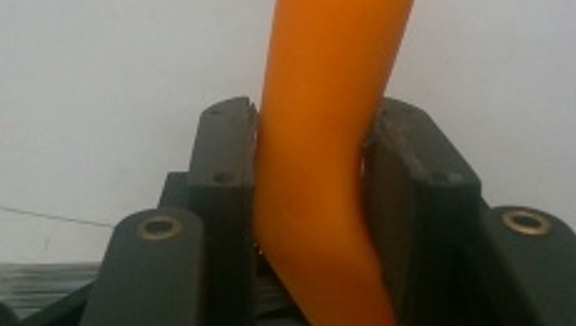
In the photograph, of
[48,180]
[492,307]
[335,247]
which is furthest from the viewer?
[48,180]

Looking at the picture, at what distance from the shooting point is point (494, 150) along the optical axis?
18.7cm

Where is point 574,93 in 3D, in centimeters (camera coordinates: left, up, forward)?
(-10.5, 2.6, 20.1)

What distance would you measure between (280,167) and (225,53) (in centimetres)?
13.6

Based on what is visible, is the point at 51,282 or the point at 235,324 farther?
the point at 51,282

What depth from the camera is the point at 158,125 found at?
197 mm

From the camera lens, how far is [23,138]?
0.196 m

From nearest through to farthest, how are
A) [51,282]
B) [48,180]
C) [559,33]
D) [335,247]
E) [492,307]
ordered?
1. [492,307]
2. [335,247]
3. [51,282]
4. [48,180]
5. [559,33]

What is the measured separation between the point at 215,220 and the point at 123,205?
112mm

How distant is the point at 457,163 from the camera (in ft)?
0.264

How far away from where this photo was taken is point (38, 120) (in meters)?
0.200

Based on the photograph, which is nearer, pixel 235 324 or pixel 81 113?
pixel 235 324

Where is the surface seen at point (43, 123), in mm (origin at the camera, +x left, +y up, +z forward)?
(92, 15, 199)

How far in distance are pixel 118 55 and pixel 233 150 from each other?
153mm

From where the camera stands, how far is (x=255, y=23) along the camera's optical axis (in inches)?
8.96

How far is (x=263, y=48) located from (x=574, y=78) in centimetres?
11.9

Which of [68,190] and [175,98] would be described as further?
[175,98]

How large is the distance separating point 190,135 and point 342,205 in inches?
4.38

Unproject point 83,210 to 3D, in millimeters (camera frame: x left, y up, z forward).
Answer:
(68, -16, 178)

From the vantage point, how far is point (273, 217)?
0.309ft

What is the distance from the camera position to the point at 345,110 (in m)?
0.085

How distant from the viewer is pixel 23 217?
0.177 m
